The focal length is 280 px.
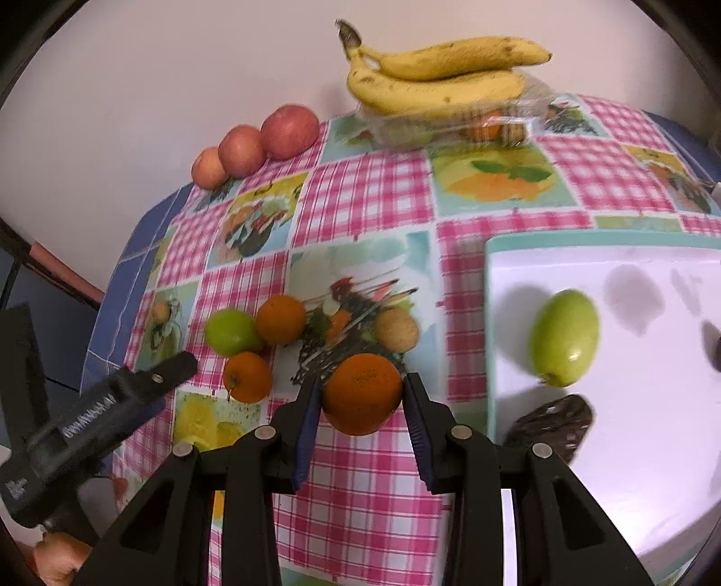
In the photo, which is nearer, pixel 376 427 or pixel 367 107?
pixel 376 427

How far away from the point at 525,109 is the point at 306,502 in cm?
34.5

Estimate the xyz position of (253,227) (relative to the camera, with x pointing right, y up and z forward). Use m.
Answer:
(-0.112, 0.086, 0.267)

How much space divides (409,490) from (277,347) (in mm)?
135

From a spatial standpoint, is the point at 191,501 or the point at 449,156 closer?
the point at 191,501

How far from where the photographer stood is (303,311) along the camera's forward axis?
0.185 meters

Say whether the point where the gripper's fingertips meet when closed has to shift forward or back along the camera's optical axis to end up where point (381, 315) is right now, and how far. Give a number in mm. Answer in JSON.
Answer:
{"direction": "forward", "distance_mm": 28}

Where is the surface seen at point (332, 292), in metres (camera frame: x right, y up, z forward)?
(-0.020, 0.013, 0.200)

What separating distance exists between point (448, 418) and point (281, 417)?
0.187ft

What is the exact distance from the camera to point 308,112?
27.8 cm

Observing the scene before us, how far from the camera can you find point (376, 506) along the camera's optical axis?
5.15 inches

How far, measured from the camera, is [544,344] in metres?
0.105

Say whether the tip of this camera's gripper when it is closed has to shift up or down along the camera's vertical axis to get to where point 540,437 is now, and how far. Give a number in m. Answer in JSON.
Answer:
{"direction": "down", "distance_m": 0.018}

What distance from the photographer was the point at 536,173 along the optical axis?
0.571ft

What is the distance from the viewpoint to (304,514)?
0.460 ft

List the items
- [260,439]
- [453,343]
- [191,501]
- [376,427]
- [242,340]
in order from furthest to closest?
1. [242,340]
2. [453,343]
3. [376,427]
4. [260,439]
5. [191,501]

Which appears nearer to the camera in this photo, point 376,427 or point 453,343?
point 376,427

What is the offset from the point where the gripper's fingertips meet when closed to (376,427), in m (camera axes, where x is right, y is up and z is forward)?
(0.007, -0.015, -0.015)

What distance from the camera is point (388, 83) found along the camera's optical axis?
0.175 m

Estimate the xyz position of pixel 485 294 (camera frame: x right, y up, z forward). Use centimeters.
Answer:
(6.4, 0.8, 12.9)

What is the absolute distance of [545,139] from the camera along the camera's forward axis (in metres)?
0.192

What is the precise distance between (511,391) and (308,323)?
0.468 ft

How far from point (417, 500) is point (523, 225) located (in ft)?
0.613

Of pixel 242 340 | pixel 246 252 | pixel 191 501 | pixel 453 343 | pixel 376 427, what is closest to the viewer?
pixel 191 501

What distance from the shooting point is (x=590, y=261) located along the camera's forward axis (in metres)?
0.132

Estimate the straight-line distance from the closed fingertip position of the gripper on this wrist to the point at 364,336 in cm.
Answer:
5.3

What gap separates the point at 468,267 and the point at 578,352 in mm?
93
